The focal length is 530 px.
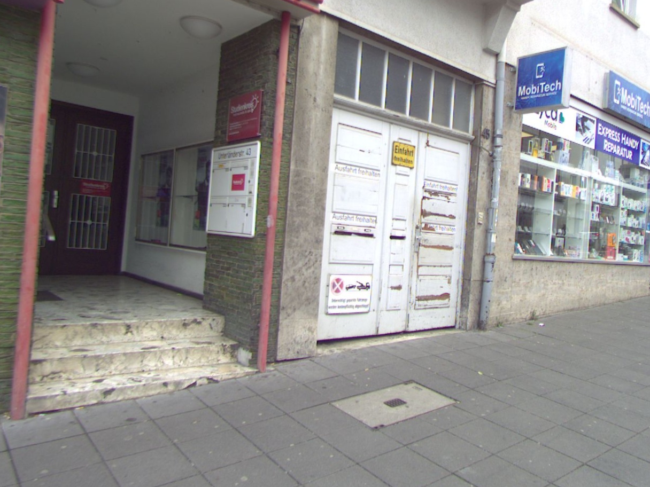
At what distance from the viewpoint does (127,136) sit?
26.8 feet

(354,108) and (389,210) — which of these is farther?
(389,210)

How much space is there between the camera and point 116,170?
319 inches

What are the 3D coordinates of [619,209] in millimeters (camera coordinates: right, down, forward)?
(5263, -582, 9174)

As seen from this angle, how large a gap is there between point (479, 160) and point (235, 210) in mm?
3217

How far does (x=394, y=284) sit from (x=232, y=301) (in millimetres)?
1871

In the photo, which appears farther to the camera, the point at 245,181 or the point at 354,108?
the point at 354,108

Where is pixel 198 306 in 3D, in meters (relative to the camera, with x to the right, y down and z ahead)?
(-1.28, 0.61, 5.50)

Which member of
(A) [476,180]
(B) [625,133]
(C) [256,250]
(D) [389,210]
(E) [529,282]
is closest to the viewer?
(C) [256,250]

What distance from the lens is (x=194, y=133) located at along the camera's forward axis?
258 inches

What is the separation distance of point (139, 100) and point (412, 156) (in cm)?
460

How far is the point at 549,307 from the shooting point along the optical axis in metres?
7.66

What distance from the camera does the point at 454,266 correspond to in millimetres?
6512

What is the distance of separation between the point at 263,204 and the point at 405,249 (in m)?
2.00

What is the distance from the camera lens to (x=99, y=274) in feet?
26.5

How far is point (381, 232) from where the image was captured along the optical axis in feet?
19.0

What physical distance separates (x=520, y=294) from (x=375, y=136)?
3181mm

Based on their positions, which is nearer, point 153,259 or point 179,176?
point 179,176

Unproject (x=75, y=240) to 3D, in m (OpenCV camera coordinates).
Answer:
(-3.57, -0.05, 7.86)

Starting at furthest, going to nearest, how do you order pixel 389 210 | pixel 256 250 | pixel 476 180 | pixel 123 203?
pixel 123 203
pixel 476 180
pixel 389 210
pixel 256 250

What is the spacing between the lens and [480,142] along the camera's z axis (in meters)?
6.46

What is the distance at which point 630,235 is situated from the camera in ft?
30.7

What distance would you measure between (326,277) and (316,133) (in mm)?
1381
